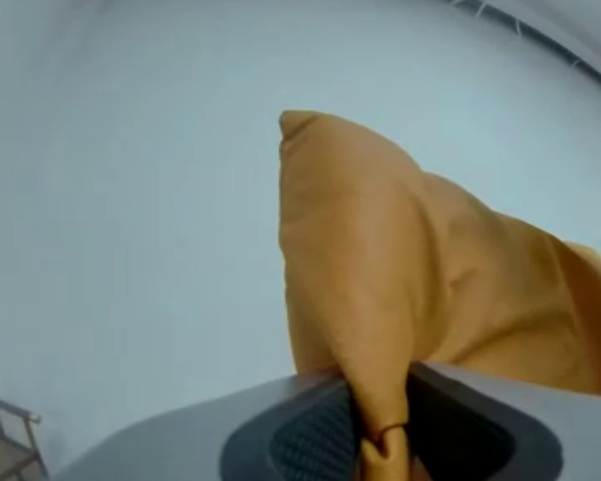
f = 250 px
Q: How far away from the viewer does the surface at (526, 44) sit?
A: 95.9 centimetres
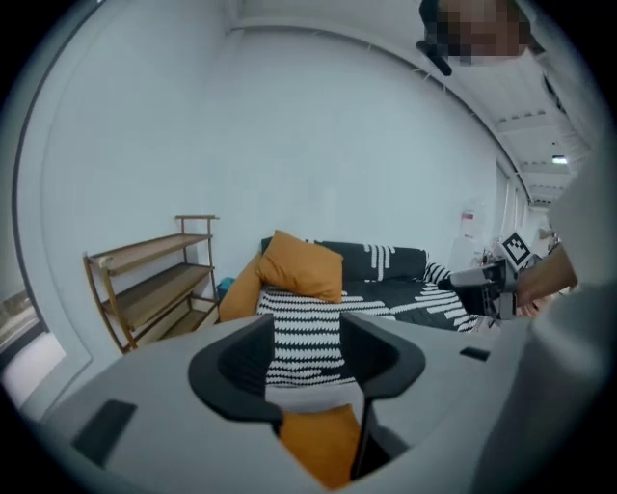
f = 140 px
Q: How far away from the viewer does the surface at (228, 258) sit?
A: 105.8 centimetres
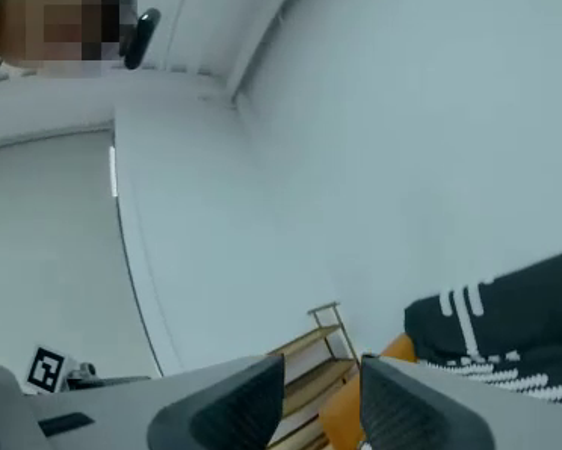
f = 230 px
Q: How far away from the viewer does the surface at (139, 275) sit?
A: 106.9 centimetres
